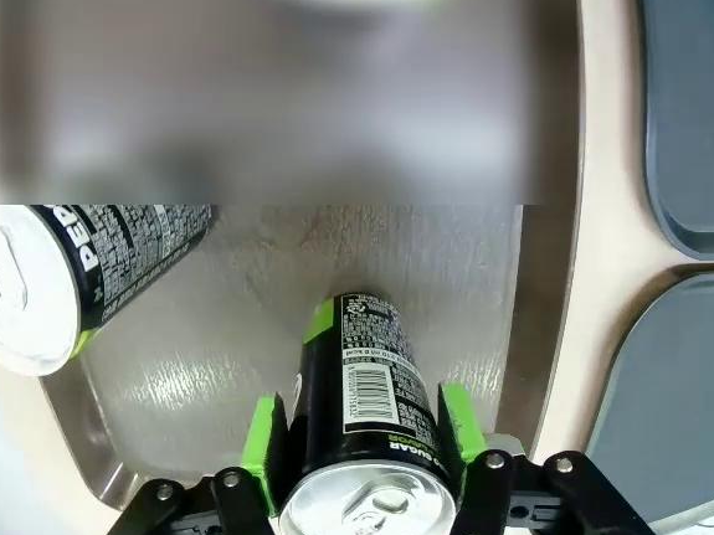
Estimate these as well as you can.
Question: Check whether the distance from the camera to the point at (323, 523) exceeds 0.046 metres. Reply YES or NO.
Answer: YES

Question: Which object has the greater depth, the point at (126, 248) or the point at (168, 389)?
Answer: The point at (168, 389)

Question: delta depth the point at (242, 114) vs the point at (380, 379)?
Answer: Approximately 0.064 metres

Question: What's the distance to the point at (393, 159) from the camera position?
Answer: Approximately 0.198 metres

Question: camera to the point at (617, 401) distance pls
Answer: Approximately 0.250 metres

